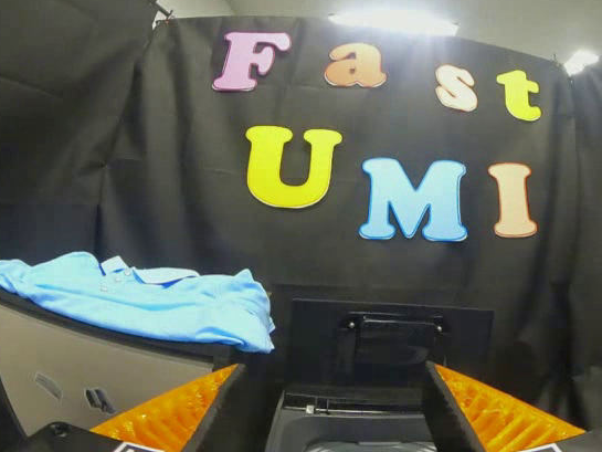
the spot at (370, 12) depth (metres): 2.459
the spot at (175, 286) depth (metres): 0.519
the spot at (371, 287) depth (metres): 1.110
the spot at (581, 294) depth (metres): 0.902
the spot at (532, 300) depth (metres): 1.050
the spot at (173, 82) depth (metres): 1.191
